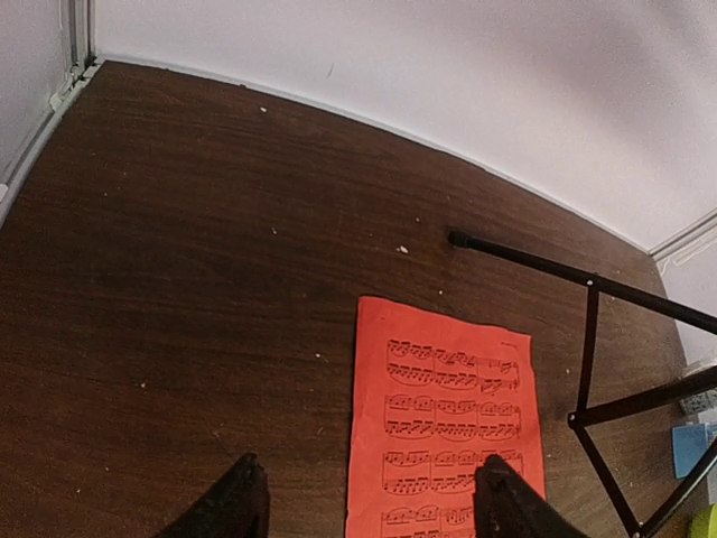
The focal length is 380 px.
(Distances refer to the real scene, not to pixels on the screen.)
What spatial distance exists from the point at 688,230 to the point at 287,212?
0.925 m

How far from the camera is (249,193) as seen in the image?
0.317 meters

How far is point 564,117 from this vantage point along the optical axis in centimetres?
45.1

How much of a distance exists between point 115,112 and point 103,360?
24.2 centimetres

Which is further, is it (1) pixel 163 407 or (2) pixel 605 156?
(2) pixel 605 156

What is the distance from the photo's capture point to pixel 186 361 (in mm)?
235

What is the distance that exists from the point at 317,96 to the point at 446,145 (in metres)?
0.190

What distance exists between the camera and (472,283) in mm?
392

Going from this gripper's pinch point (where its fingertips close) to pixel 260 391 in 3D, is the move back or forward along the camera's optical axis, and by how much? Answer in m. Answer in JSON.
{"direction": "forward", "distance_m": 0.156}

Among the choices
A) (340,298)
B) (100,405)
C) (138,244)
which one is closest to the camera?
(100,405)

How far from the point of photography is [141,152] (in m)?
0.285

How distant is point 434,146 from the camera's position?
482 millimetres

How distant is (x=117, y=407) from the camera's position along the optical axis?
19.9 centimetres

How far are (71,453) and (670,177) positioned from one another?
906 mm

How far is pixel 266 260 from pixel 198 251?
55 millimetres

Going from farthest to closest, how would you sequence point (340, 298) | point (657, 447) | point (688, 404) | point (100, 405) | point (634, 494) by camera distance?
point (688, 404) > point (657, 447) > point (634, 494) > point (340, 298) > point (100, 405)

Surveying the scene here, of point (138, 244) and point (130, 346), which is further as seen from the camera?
point (138, 244)

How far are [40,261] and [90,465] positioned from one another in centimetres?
15.1

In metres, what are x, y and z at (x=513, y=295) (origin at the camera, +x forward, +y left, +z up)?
(0.416, -0.168, -0.017)

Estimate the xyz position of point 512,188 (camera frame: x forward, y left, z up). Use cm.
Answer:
(52.5, -21.5, 13.6)

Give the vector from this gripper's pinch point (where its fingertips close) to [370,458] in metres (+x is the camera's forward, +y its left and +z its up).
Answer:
(0.167, 0.000, -0.080)

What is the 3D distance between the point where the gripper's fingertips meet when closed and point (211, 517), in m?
0.046

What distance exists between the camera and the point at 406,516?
0.821ft

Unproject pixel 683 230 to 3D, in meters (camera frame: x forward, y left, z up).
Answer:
(0.694, -0.771, 0.122)

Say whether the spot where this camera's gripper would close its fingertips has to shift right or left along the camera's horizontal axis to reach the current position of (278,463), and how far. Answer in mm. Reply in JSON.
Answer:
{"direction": "left", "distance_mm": 62}

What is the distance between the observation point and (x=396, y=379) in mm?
300
